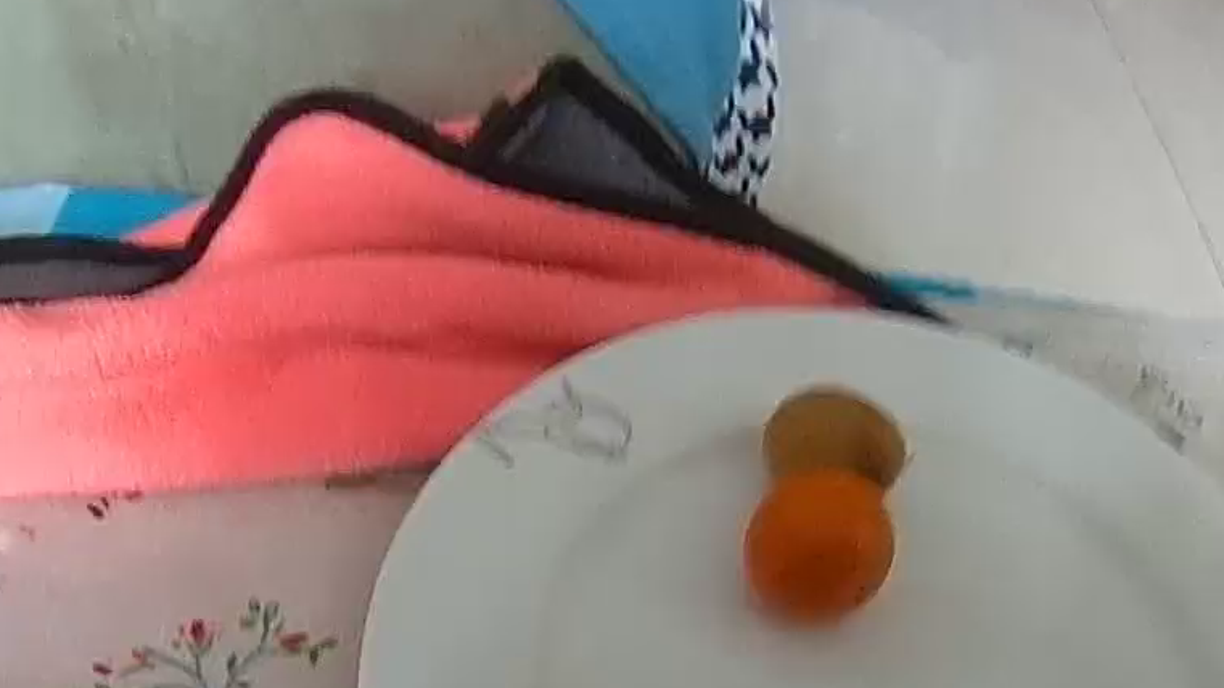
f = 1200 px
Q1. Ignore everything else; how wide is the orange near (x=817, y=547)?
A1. 0.029 meters

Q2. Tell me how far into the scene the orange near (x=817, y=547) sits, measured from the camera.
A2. 0.226 meters

